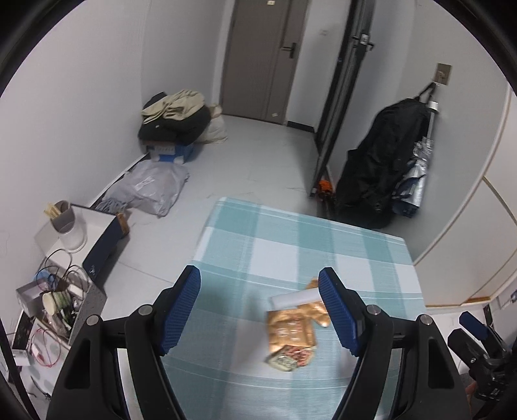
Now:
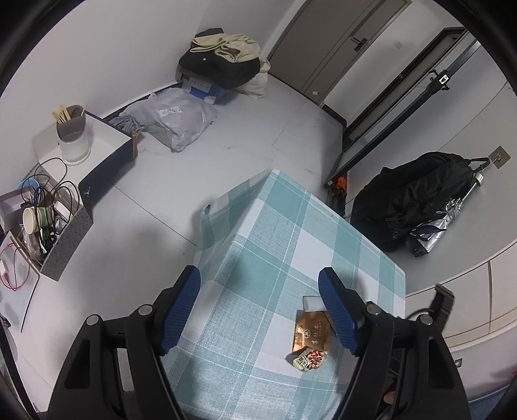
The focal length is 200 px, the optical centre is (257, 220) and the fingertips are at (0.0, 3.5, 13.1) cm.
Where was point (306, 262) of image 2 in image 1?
[267, 266]
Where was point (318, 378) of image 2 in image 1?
[314, 377]
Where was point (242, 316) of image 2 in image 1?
[206, 327]
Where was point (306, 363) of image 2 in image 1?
[290, 362]
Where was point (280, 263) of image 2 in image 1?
[237, 273]
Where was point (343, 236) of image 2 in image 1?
[308, 230]
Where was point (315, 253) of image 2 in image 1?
[276, 254]
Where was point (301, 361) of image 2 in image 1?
[283, 361]
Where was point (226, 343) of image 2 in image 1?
[195, 353]
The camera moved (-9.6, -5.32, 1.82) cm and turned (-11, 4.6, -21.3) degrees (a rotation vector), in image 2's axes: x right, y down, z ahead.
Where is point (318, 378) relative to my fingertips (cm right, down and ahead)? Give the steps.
Match in image 1: (314, 377)
Lens distortion: too large to triangulate
Depth by eye ≈ 19.8 cm
Right of the camera ≈ 8.3 cm
Down from the camera ≈ 21.7 cm
Offset = (right, down, depth) - fingertips = (8.3, 21.7, 19.8) - (0.0, 3.5, 13.1) = (8.3, 18.2, 6.7) cm
Between the fingers? no
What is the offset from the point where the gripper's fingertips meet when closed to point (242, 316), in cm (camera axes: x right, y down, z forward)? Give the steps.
Match in image 1: (206, 327)
Lens distortion: too large to triangulate
Depth by eye ≈ 20.2 cm
Right of the camera ≈ -1.7 cm
Down from the camera ≈ 10.7 cm
Offset = (right, down, depth) - fingertips = (-1.7, 10.7, 20.2) - (0.0, 3.5, 13.1) = (-1.7, 7.2, 7.1) cm
Between the fingers? no
